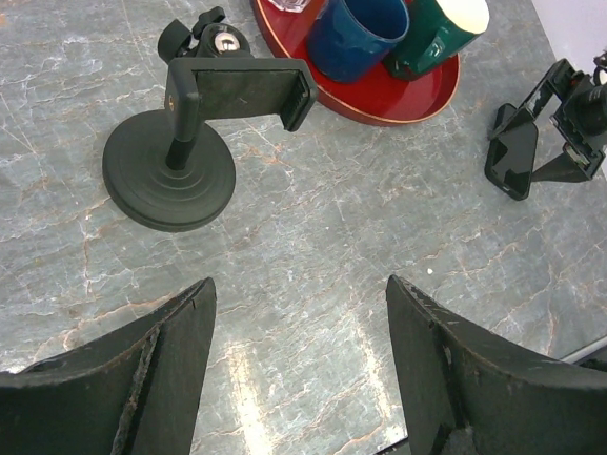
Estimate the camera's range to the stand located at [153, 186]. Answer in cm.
34.0cm
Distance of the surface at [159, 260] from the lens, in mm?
341mm
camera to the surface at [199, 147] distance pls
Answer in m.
0.369m
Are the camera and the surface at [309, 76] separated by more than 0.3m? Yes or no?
No
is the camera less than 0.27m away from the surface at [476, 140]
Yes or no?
No
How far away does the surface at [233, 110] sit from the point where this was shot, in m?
0.219m
